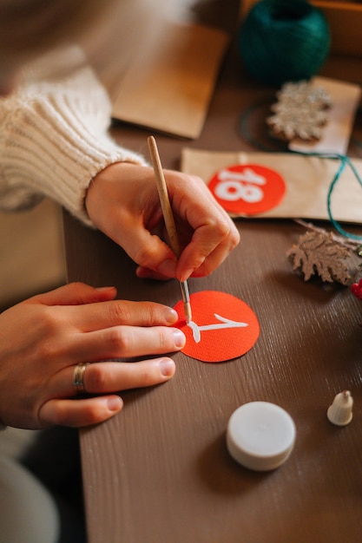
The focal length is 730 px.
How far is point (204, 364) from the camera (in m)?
0.454
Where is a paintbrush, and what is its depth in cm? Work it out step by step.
Location: (168, 218)
Opposite edges: (151, 136), (189, 320)
Apparent size = √((189 - 151)² + (320 - 136)²) = 188 px
Actual size ≈ 12.1 cm
Depth = focal length · actual size / apparent size = 730 · 12.1 / 188 = 47.0 cm
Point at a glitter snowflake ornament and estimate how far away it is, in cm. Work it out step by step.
Location: (299, 112)
Opposite edges: (273, 135), (324, 90)
Apparent size = √((324 - 273)² + (135 - 90)²) = 68 px
Actual size ≈ 5.9 cm
Depth = focal length · actual size / apparent size = 730 · 5.9 / 68 = 63.3 cm
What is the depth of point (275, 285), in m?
0.501
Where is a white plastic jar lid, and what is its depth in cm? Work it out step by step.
Location: (260, 435)
Opposite edges: (248, 403), (273, 468)
Apparent size = √((273 - 248)² + (468 - 403)²) = 70 px
Actual size ≈ 3.9 cm
Depth = focal length · actual size / apparent size = 730 · 3.9 / 70 = 40.7 cm
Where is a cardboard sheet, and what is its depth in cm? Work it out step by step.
Location: (173, 81)
Opposite edges: (136, 123), (217, 29)
Apparent size = √((217 - 136)² + (123 - 29)²) = 124 px
Actual size ≈ 11.6 cm
Depth = focal length · actual size / apparent size = 730 · 11.6 / 124 = 68.3 cm
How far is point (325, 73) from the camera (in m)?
0.729
